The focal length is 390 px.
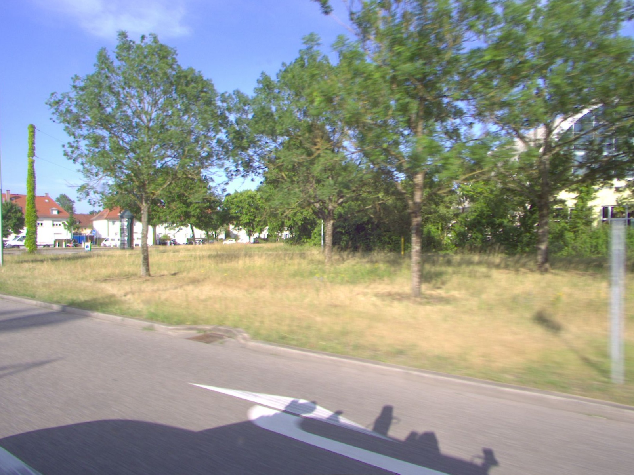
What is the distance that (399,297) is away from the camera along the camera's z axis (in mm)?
10487

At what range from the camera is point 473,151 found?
795 cm

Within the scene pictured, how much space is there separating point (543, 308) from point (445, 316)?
2.47m

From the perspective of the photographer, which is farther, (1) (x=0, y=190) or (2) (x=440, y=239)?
(2) (x=440, y=239)

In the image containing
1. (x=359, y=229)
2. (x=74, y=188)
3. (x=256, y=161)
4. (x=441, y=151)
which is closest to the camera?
(x=441, y=151)

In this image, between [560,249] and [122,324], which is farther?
[560,249]

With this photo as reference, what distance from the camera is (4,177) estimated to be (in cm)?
2502

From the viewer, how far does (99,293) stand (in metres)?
11.4

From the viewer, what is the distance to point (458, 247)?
97.0 feet

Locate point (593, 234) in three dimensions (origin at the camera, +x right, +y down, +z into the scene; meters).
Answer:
(17.28, -0.15, 23.25)

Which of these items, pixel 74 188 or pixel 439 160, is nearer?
pixel 439 160

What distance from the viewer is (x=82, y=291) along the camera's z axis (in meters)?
11.4

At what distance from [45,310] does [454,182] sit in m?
9.45

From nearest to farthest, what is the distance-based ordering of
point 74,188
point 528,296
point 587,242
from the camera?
point 528,296, point 74,188, point 587,242

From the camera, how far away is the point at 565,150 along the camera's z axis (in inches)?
654

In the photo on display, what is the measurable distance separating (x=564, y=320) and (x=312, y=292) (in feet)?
19.9

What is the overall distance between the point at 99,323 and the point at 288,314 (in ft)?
12.0

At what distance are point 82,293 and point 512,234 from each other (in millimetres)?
24905

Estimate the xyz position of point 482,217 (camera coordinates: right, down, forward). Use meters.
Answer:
(12.16, -1.39, 27.89)

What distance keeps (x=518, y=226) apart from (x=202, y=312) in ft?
81.1

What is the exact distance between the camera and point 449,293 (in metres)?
11.1

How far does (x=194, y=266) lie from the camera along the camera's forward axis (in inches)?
809

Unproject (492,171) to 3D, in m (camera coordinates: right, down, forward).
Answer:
(3.74, -1.35, 8.07)
